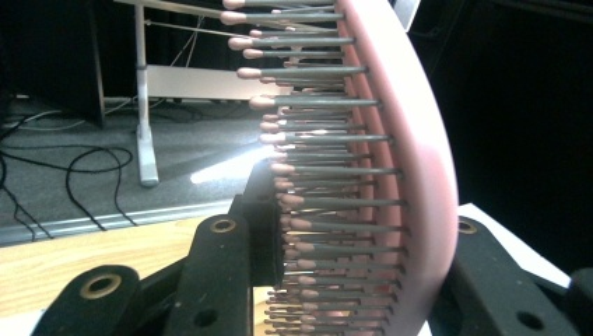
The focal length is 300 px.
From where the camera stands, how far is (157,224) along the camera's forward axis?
36.5cm

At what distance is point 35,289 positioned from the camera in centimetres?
27.2

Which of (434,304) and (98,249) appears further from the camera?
(98,249)

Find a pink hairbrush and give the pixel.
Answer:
(392, 160)

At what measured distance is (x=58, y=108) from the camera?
1.415 metres

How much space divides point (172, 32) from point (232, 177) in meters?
0.794

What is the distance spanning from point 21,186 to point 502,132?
1819 millimetres

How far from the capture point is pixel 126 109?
173.2 centimetres

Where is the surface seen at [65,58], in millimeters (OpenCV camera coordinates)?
(-949, -452, 1233)

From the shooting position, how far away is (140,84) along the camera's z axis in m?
1.329

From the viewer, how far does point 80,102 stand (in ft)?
4.352

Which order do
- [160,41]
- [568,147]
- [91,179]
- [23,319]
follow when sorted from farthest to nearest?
[160,41] > [91,179] > [568,147] > [23,319]

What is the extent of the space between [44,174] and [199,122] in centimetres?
80.0

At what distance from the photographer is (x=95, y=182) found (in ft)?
4.028

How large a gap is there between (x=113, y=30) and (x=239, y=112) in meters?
0.813

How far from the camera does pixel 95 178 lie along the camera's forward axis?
49.08 inches

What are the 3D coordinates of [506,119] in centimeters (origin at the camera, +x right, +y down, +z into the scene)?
(78.1, -18.1, 111.9)

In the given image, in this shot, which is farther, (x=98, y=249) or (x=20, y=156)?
(x=20, y=156)
